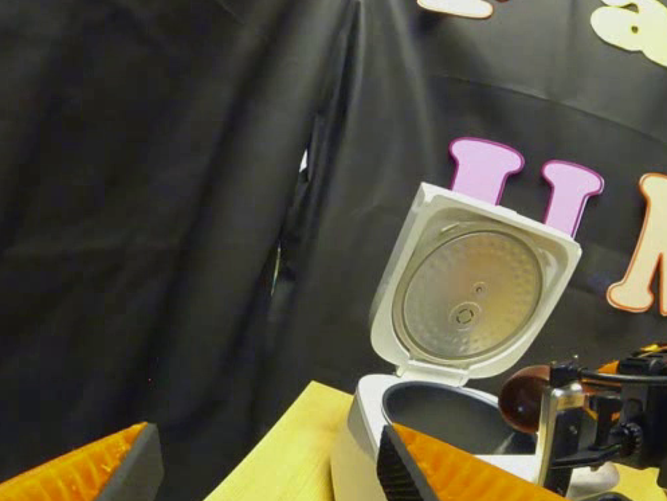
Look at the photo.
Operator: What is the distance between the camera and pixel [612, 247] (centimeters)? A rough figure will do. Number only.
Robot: 72
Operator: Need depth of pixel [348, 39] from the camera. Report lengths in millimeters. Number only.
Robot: 810
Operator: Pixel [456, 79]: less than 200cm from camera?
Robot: yes
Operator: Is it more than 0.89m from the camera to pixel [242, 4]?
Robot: no
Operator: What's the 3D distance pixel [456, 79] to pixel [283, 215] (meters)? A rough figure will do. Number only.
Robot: 0.50
